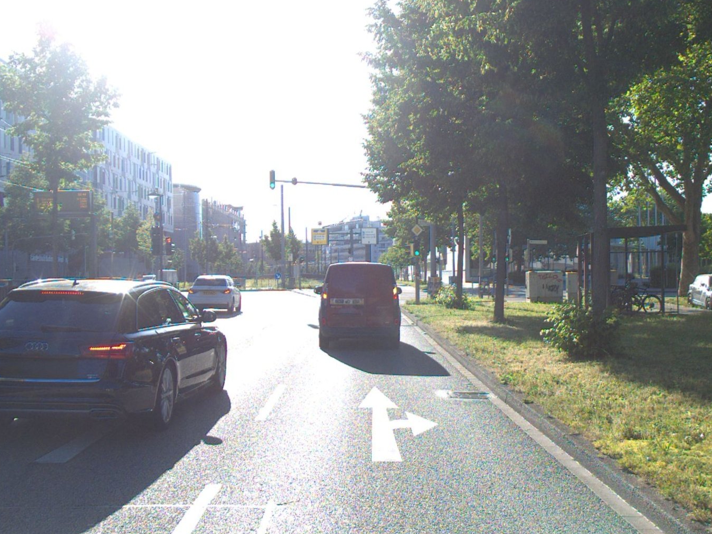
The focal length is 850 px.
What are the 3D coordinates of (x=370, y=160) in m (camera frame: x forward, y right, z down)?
(32.15, 0.57, -3.84)

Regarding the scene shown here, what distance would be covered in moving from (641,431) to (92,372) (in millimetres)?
4876

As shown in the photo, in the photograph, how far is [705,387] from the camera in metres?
10.2

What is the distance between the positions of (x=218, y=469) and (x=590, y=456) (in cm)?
314

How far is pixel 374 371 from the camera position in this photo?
14.5 m

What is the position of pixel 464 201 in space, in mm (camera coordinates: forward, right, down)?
(31918, 4101, -2368)

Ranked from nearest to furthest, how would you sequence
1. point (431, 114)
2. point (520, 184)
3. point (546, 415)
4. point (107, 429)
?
1. point (107, 429)
2. point (546, 415)
3. point (520, 184)
4. point (431, 114)

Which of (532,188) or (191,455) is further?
(532,188)

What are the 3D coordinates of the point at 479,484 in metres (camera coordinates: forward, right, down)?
(6.54, 0.95, 1.61)

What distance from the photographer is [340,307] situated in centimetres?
1733

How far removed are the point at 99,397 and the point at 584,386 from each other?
20.1 feet

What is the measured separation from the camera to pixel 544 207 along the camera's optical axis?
71.8 ft

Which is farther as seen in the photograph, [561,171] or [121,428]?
[561,171]

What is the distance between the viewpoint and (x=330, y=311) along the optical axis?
17.3 meters

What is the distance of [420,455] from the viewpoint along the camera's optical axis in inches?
301

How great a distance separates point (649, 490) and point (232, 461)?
3482 mm

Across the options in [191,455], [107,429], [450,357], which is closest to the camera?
[107,429]

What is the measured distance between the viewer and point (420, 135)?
1028 inches

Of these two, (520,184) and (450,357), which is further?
(520,184)

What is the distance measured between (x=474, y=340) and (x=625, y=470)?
483 inches

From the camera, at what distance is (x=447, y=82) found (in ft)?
78.3

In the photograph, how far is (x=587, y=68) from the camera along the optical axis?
13.9 m

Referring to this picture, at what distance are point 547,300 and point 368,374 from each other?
24.9 meters
